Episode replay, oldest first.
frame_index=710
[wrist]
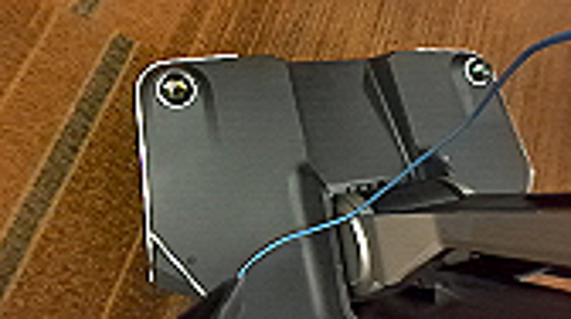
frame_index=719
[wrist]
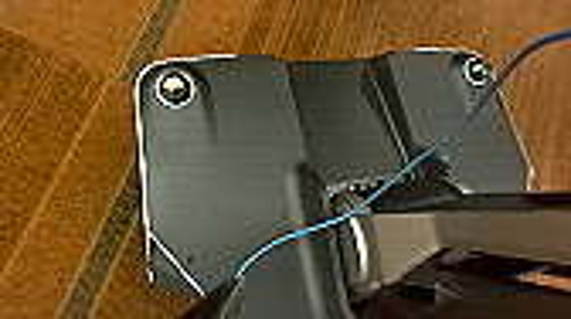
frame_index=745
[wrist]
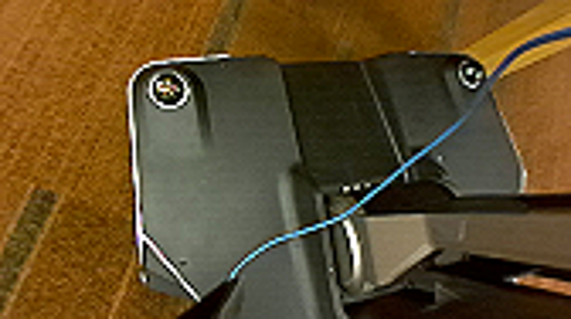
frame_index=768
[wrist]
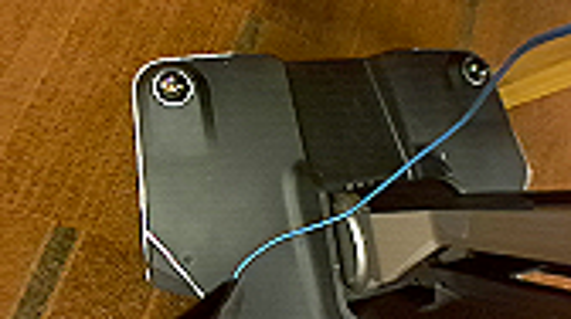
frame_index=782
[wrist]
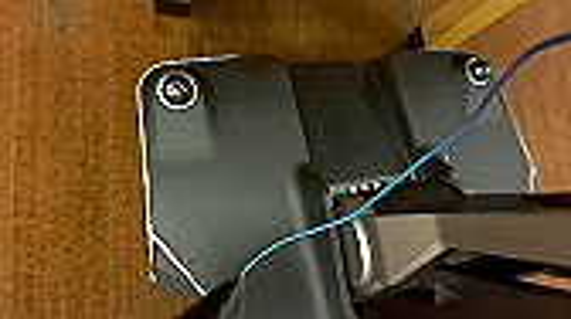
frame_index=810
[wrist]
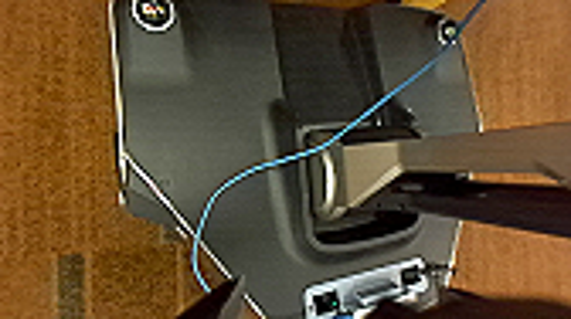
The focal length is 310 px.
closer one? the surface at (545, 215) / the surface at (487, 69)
surface at (545, 215)
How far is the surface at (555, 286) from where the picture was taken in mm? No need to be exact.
1165
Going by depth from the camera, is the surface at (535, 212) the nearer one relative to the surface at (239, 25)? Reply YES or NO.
YES
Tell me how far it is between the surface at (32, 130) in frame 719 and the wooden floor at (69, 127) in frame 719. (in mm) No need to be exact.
76
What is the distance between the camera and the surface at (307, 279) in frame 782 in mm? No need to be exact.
399
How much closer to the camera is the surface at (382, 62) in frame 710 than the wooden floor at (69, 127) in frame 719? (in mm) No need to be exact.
95
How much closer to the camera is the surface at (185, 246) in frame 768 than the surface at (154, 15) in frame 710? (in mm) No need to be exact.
347
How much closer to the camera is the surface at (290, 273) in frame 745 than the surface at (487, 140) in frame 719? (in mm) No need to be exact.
174
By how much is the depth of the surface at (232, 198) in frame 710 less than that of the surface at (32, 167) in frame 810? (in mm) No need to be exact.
179
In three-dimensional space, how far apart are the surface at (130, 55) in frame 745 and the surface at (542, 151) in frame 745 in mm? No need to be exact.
1267
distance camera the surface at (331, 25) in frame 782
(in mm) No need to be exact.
860
